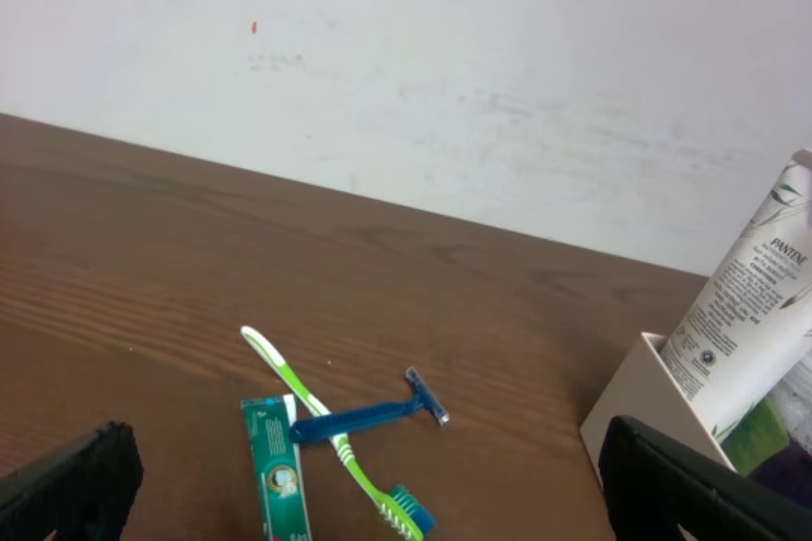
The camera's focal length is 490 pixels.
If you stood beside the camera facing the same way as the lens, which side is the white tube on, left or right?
Right
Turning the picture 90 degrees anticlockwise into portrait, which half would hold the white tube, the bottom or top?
Top
